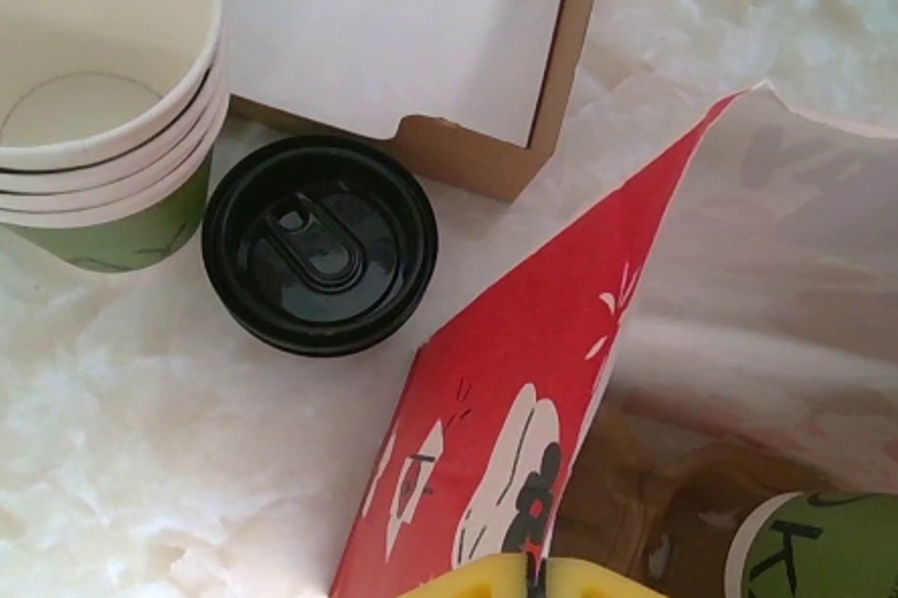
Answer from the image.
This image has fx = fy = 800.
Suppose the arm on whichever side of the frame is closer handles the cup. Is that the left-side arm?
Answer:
no
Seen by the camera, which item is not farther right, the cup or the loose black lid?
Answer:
the loose black lid
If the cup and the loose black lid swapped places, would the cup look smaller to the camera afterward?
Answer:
yes
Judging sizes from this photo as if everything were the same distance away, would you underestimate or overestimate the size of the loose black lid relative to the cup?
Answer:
underestimate
